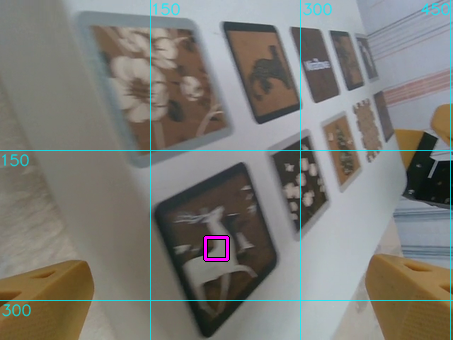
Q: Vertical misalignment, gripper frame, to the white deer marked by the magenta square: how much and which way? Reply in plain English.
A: Go 1.6 centimetres up.
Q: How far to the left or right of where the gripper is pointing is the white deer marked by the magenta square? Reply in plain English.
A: Close to 0.3 centimetres to the left.
